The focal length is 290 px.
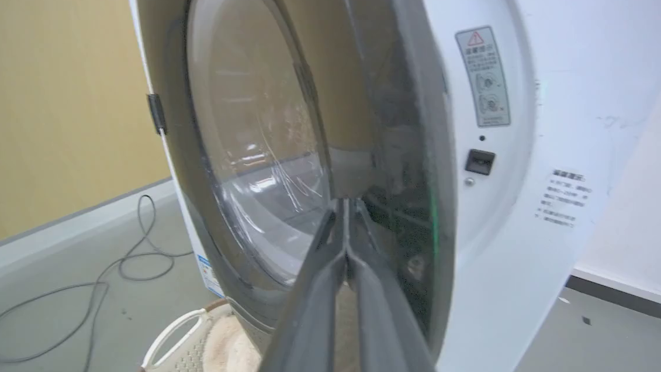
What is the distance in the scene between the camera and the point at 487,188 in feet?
0.858

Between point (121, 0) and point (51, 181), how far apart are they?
0.570m

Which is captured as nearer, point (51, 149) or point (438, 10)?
point (438, 10)

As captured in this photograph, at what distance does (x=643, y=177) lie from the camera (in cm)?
53.3

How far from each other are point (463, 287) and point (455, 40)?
0.798ft

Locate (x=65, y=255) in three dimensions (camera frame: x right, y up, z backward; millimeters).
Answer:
(-795, -209, -845)

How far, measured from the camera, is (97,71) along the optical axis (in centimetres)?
84.0

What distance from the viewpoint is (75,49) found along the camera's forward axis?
781 millimetres

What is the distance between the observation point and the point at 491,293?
11.18 inches

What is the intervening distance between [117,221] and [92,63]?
0.515 m

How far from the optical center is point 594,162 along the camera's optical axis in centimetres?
19.5

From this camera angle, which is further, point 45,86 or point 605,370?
point 45,86

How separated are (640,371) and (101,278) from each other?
4.232ft

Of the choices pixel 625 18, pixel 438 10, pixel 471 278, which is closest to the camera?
pixel 625 18

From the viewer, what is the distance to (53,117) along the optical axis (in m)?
0.788

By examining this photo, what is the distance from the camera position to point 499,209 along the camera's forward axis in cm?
25.7

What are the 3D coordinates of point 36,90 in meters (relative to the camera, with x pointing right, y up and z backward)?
(-0.776, 0.253, -0.742)

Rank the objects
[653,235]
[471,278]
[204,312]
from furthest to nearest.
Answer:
[653,235]
[204,312]
[471,278]

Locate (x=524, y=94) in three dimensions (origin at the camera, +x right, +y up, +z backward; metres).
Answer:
(0.151, 0.071, -0.214)

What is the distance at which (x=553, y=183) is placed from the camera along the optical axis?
0.705ft

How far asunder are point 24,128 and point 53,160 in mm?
108

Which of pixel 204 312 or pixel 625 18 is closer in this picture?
pixel 625 18

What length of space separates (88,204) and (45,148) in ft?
0.697
